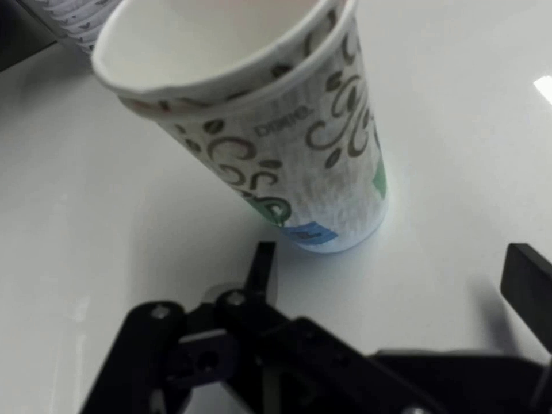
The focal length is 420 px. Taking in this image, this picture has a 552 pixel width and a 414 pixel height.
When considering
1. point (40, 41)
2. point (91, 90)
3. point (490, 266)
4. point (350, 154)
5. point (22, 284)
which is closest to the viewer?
point (350, 154)

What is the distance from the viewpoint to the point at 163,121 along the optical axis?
0.128 meters

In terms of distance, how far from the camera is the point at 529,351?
15.2 centimetres

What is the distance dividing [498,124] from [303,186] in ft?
0.407

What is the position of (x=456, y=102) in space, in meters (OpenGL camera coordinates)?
(0.101, 0.059, -0.230)

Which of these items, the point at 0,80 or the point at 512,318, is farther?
the point at 0,80

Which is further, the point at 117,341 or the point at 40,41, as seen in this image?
the point at 40,41

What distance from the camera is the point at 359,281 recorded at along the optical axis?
0.197 m

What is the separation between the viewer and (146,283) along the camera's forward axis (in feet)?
0.836

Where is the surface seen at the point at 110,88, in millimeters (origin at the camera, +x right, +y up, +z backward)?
(-47, 34, -126)

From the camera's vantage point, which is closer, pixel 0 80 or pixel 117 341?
pixel 117 341

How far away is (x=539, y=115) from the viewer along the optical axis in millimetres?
204

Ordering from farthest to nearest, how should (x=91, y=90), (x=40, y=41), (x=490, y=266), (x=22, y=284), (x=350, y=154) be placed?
(x=40, y=41) → (x=91, y=90) → (x=22, y=284) → (x=490, y=266) → (x=350, y=154)

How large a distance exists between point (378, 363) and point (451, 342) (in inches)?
3.96

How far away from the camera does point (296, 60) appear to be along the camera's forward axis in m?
0.112

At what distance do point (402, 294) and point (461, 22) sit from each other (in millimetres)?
185

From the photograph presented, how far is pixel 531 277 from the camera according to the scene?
13.3 cm

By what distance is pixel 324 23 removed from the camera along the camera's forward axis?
0.367ft

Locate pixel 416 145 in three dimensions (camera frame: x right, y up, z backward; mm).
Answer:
(77, 34, -226)

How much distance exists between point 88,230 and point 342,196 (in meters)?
0.208

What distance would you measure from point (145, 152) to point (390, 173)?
19.2cm

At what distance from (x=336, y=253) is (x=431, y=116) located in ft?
0.315

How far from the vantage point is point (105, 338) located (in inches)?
9.65
